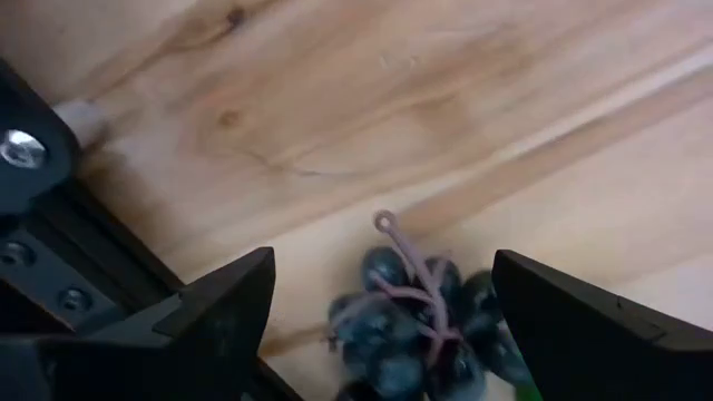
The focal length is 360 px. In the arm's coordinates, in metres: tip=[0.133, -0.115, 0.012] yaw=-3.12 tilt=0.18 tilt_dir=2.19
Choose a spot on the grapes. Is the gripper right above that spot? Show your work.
Grapes: pixel (409, 321)
Where the gripper would land: (378, 218)
Error right in the image ≈ 0.007 m
Error up in the image ≈ -0.023 m
Image right, in the arm's axes = (cos(yaw), sin(yaw)) = (cos(-3.12), sin(-3.12)) = (-1.000, -0.022)
Image up, in the arm's axes = (-sin(yaw), cos(yaw)) = (0.022, -1.000)
Move = error right · image right + error up · image up = 0.007 · (-1.000, -0.022) + (-0.023) · (0.022, -1.000) = (-0.008, 0.023) m
Target = tip + move = (0.133, -0.115) + (-0.008, 0.023) = (0.125, -0.092) m
Length of the move = √((-0.008)² + 0.023²) = 0.024 m
Lined up (within 0.02 m)? 0.024 ≥ 0.02, so no
